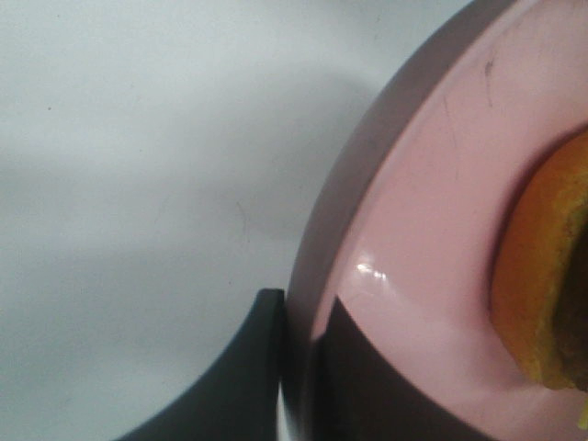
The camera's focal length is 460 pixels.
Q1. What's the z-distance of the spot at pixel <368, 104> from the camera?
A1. 298 millimeters.

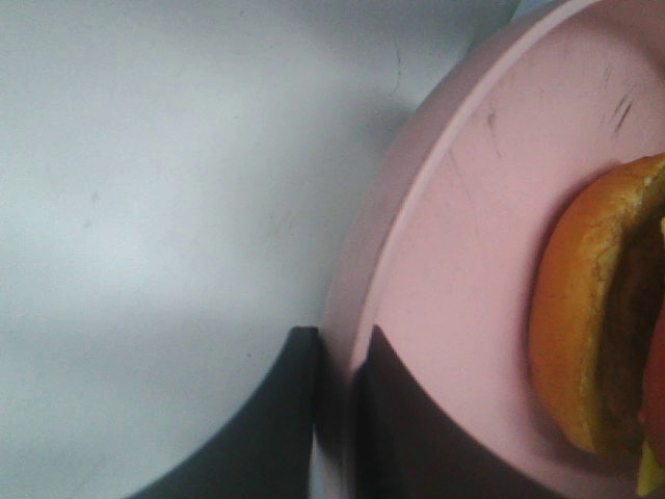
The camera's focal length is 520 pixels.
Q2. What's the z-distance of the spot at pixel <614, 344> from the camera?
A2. 148 millimeters.

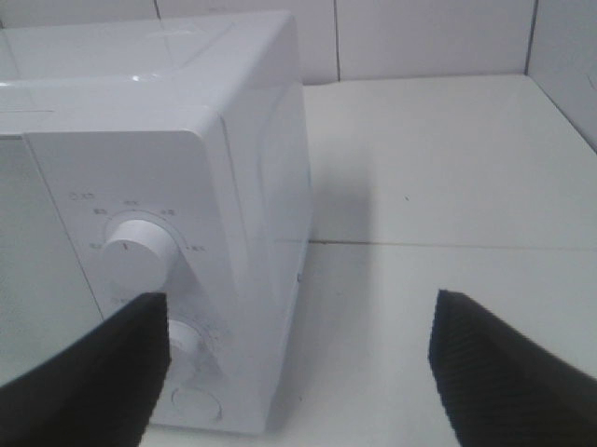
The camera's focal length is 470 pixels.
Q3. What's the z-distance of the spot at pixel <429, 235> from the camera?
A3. 554 millimeters.

